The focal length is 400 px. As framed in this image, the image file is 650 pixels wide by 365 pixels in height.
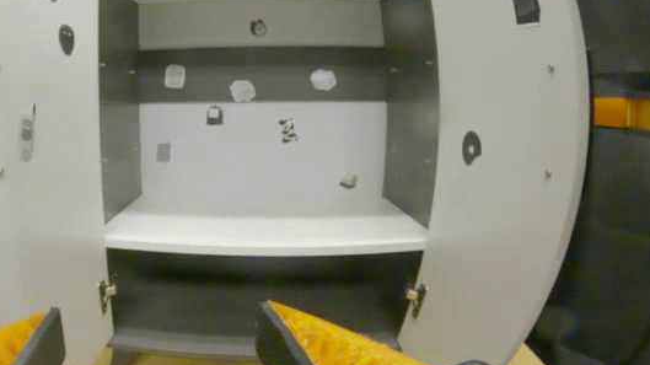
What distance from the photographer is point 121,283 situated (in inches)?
22.05

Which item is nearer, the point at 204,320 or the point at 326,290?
the point at 204,320

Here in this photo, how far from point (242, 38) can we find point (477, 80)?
0.462 m

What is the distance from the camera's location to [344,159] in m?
0.782

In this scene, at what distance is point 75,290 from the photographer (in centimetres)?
37.8

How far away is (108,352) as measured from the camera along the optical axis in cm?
62.0

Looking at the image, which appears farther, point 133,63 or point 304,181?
point 304,181

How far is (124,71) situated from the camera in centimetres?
56.7

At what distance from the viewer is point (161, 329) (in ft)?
1.826

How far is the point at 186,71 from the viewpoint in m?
0.674

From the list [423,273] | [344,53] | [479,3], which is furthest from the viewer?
[344,53]

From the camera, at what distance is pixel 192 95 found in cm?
68.9

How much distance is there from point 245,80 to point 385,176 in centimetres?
34.6

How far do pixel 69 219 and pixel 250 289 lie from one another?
448 millimetres

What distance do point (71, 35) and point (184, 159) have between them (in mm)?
411

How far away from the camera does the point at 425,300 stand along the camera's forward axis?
52.6 centimetres

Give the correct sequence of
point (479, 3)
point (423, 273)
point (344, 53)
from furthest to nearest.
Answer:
point (344, 53)
point (423, 273)
point (479, 3)

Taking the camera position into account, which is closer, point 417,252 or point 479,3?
point 479,3

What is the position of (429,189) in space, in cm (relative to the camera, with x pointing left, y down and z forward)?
(-15.8, 1.5, 57.5)

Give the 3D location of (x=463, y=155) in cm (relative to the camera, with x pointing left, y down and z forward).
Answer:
(-17.1, -3.0, 45.5)

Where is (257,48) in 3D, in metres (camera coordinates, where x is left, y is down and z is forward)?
(0.115, -0.283, 0.691)

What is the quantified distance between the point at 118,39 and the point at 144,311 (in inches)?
21.04

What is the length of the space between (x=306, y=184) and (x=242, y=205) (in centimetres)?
13.5
